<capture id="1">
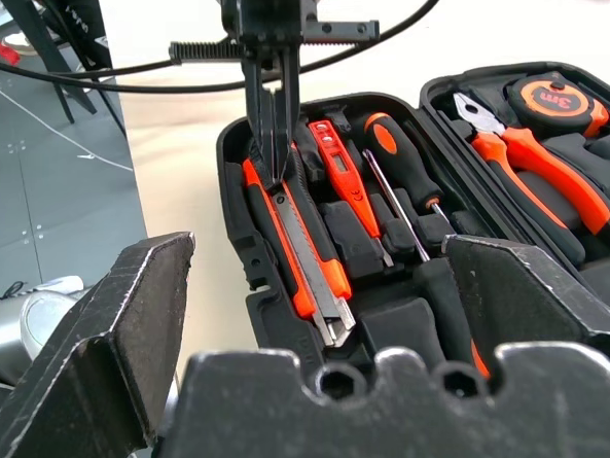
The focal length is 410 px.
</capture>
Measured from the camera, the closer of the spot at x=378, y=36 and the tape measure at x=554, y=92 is the spot at x=378, y=36.
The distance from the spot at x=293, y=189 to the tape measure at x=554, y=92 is 20.7 cm.
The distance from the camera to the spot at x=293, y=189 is 24.1 cm.
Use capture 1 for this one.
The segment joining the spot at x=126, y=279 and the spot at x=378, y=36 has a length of 20.8 cm.
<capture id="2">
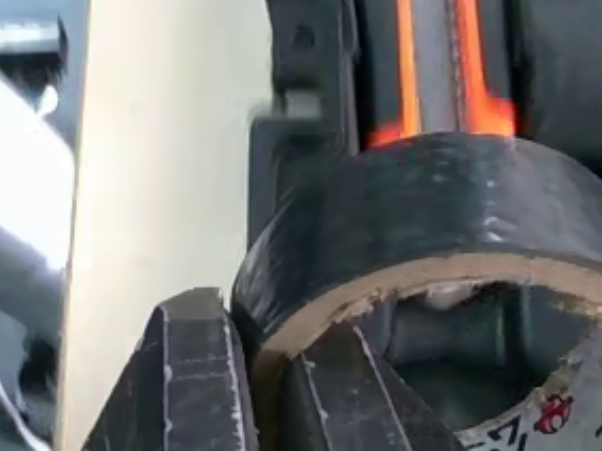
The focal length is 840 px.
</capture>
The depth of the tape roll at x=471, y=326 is 16.2 cm.
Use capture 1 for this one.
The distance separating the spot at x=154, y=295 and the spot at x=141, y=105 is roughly 31.0 cm.
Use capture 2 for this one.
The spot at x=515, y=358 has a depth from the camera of 15.6 cm.
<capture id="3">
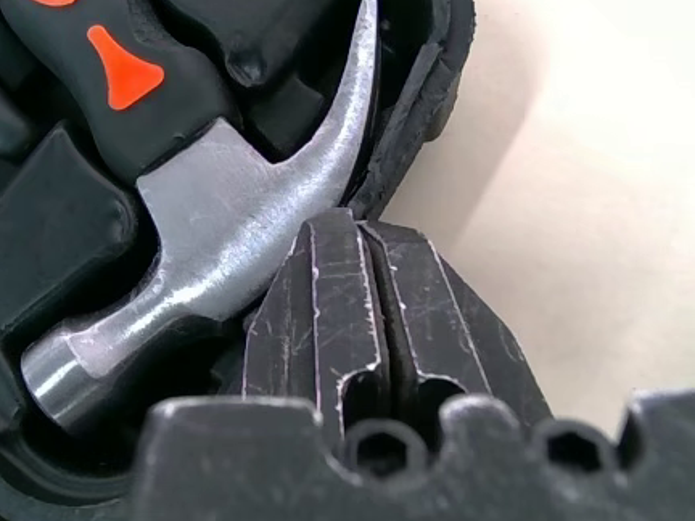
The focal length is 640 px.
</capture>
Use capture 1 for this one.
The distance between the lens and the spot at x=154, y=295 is 7.3 cm.
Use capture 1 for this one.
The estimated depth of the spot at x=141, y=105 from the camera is 33.9 cm.
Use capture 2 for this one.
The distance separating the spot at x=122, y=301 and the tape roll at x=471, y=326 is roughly 7.2 cm.
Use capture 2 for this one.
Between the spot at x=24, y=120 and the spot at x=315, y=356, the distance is 37.5 cm.
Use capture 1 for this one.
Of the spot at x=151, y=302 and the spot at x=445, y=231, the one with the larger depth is the spot at x=445, y=231.
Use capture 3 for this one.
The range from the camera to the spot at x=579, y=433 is 5.6 cm.
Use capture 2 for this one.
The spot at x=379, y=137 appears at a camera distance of 17.6 cm.
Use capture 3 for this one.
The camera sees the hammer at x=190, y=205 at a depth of 12.1 cm.
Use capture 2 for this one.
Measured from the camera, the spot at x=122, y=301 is 18.0 cm away.
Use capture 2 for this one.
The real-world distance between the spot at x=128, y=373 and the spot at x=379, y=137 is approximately 10.7 cm.
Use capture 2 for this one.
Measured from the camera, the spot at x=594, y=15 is 18.8 cm away.
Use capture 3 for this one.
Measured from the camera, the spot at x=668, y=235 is 12.6 cm away.
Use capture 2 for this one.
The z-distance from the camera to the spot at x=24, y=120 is 42.1 cm.
